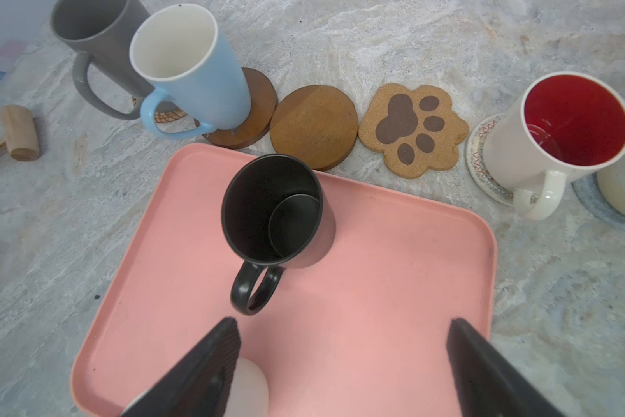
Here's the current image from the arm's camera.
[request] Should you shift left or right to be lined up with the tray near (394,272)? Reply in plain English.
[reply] Relative to my fingers, the tray near (394,272) is on my right.
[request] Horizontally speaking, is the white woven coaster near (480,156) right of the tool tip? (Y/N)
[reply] Y.
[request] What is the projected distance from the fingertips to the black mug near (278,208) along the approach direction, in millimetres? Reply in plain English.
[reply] Depth-wise, along the approach, the black mug near (278,208) lies in front of the fingers by 187 millimetres.
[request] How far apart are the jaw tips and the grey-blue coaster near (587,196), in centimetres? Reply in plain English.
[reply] The separation between the fingertips and the grey-blue coaster near (587,196) measures 31.4 centimetres.
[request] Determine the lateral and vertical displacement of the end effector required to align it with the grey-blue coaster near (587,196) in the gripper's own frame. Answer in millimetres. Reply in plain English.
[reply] The in-plane displacement from the gripper axis to the grey-blue coaster near (587,196) amounts to 258 millimetres to the right and 46 millimetres down.
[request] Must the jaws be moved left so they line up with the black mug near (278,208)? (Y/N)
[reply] Y.
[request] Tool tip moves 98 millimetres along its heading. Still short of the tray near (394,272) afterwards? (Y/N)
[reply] Y.
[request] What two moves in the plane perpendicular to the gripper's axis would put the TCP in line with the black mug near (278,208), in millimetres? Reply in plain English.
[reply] The sideways and vertical offset from the gripper's axis to the black mug near (278,208) is 67 millimetres to the left and 67 millimetres down.
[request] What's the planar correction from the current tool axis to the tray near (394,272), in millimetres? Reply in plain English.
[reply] To line the gripper up with the tray near (394,272) in its own frame, it should move 55 millimetres to the right and 110 millimetres down.
